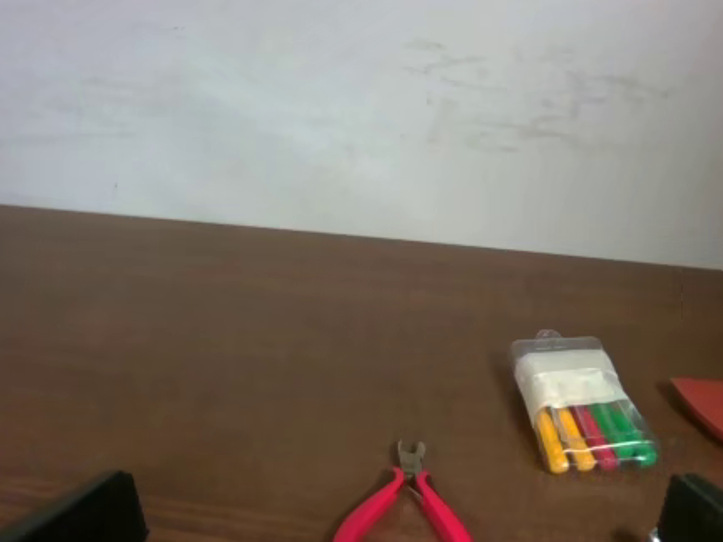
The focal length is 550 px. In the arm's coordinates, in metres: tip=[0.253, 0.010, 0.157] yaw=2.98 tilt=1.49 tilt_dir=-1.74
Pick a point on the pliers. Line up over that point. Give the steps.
Pliers: pixel (409, 475)
Going straight down, the gripper lands: below the picture
Offset right in the picture ≈ 0.020 m
Offset up in the picture ≈ 0.156 m
Picture right, in the arm's axes = (cos(yaw), sin(yaw)) = (cos(2.98), sin(2.98)) = (-0.987, 0.161)
Picture up, in the arm's axes = (-sin(yaw), cos(yaw)) = (-0.161, -0.987)
Move = offset right * picture right + offset up * picture up = 0.020 * (-0.987, 0.161) + 0.156 * (-0.161, -0.987) = (-0.045, -0.151) m
Target = tip + move = (0.253, 0.010) + (-0.045, -0.151) = (0.208, -0.141) m
Length of the move = sqrt((-0.045)^2 + (-0.151)^2) = 0.158 m
Lined up before the move (within 0.02 m)? 0.158 >= 0.02, so no
